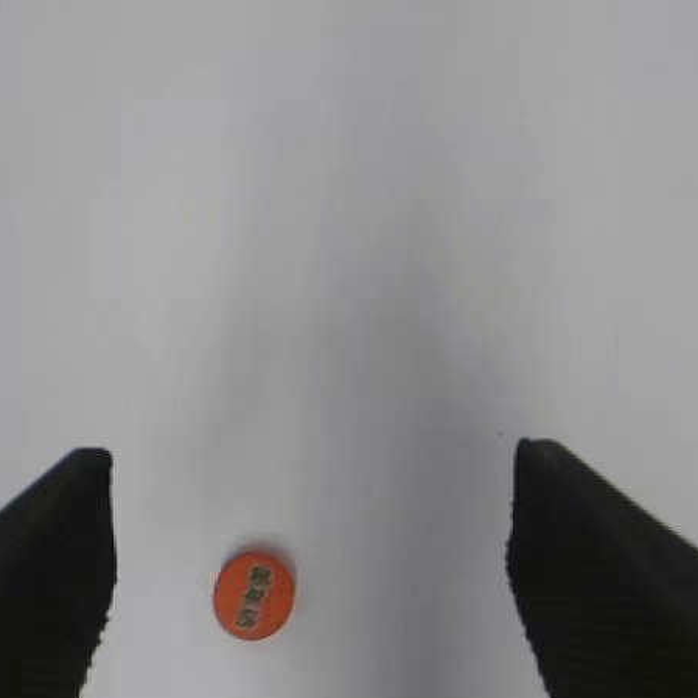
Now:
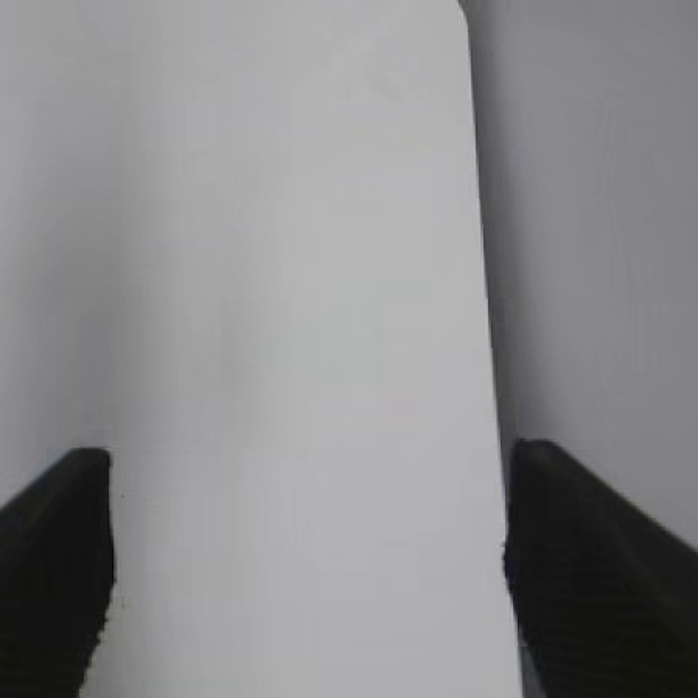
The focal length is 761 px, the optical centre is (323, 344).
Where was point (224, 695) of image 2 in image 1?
out of view
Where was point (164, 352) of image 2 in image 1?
[551, 401]
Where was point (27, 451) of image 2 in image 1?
[394, 518]
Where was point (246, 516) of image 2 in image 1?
hidden
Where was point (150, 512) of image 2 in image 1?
hidden
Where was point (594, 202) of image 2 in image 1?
out of view
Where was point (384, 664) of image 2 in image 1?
out of view
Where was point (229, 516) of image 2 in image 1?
hidden
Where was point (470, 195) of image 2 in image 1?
out of view
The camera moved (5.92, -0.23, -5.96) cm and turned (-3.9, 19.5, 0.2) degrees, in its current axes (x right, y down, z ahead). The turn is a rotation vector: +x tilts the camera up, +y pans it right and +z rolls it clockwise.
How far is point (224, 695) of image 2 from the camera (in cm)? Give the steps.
Same point in image 1: out of view, so can't triangulate
Depth ≈ 34.4 cm
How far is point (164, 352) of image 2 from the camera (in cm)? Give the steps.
Same point in image 1: (551, 401)
Lens distortion: small
With the camera's turn undone = (551, 401) rotated by (3.9, -19.5, -0.2) degrees = (285, 347)
Shift in x = 285 − 164 = 121 px
Pixels from centre = 285 − 323 = -38 px
Depth = (focal length × move right − pixels from centre × move ahead) ÷ shift = (761 × 5.92 − (-38) × (-5.96)) ÷ 121 = (4505.12 − 226.48) ÷ 121 = 4278.64 ÷ 121 = 35.4 cm
